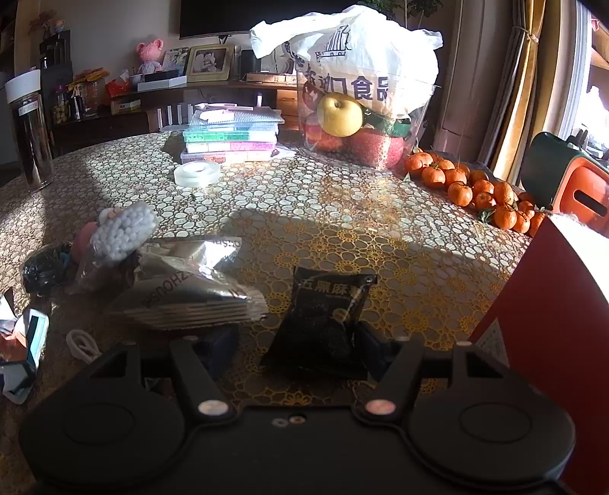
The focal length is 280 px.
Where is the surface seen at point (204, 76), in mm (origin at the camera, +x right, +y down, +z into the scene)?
(-626, -1223, 1531)

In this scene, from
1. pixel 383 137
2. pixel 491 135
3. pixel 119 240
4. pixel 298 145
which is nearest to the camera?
pixel 119 240

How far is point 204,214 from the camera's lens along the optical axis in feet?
0.884

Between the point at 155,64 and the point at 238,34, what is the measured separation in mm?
640

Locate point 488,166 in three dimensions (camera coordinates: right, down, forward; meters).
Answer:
(0.932, -0.454, 1.103)

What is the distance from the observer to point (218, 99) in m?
1.605

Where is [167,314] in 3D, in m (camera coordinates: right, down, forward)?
(-0.070, 0.029, 0.138)

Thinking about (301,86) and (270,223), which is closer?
(270,223)

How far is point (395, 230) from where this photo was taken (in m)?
0.272

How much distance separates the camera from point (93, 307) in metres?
0.167

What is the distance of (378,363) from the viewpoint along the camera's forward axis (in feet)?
0.334

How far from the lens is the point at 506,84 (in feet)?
2.836

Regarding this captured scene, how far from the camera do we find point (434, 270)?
0.229 meters

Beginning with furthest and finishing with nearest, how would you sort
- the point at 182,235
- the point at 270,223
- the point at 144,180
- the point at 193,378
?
the point at 144,180 → the point at 270,223 → the point at 182,235 → the point at 193,378

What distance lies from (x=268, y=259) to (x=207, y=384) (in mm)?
162

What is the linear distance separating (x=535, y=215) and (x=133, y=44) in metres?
2.489

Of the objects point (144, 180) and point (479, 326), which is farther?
point (144, 180)

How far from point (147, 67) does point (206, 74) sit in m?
0.475

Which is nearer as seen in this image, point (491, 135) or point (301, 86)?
point (301, 86)

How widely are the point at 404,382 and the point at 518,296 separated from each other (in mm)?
93

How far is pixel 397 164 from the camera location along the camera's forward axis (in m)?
0.391

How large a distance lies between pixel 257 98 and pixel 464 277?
1.578 metres

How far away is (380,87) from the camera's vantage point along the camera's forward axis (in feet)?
0.986
